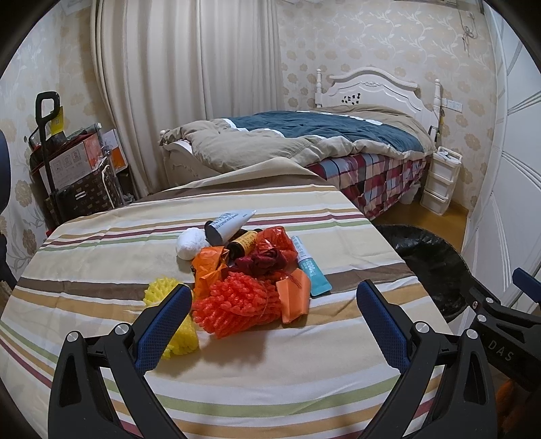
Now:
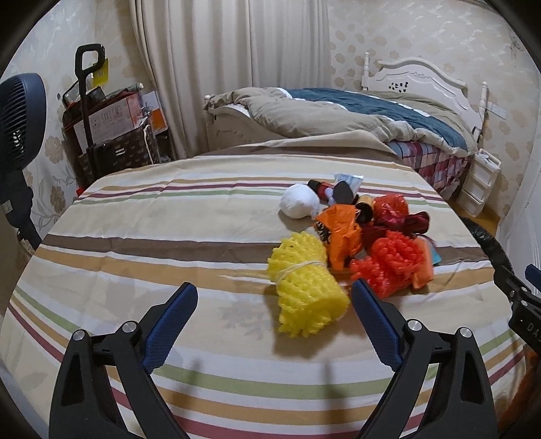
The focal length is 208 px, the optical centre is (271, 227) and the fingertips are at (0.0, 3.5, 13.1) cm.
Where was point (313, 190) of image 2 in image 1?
[204, 232]
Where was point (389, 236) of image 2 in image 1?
[228, 278]
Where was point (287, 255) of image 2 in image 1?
[151, 296]
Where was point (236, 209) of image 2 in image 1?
[147, 254]
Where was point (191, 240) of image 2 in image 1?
[113, 282]
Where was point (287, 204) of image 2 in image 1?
[177, 248]
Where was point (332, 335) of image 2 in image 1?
[194, 361]
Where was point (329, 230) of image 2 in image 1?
[196, 271]
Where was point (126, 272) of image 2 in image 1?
[72, 308]
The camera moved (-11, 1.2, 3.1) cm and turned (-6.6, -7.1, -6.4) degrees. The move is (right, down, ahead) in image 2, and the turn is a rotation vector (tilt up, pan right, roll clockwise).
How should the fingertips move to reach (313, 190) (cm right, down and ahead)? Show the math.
Same point in image 1: (204, 232)
Lens distortion: small
Without the rotation = (204, 232) rotated by (6.6, 7.1, 6.4) degrees = (232, 202)
Disparity in x = 232 - 313 = -81 px
Pixels from centre = 232 - 271 = -39 px
Depth = (focal length * move right - pixels from centre * move ahead) / disparity = (208 * (-11) - (-39) * 3.1) / (-81) = (-2288 - (-120.9)) / (-81) = -2167.1 / (-81) = 26.8 cm
Right of the camera ~ 5.5 cm
Down from the camera ~ -4.9 cm
From the fingertips = (right, down, depth) - fingertips = (5.5, -4.9, 26.8) - (0.0, 3.5, 13.1) = (5.5, -8.4, 13.7) cm
Between the fingers? no
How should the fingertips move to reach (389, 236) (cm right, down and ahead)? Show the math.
Same point in image 1: (228, 278)
Lens distortion: too large to triangulate
Depth by eye ~ 14.3 cm
Right of the camera ~ 9.1 cm
Down from the camera ~ 0.8 cm
From the fingertips = (right, down, depth) - fingertips = (9.1, 0.8, 14.3) - (0.0, 3.5, 13.1) = (9.1, -2.7, 1.2) cm
Between the fingers? no
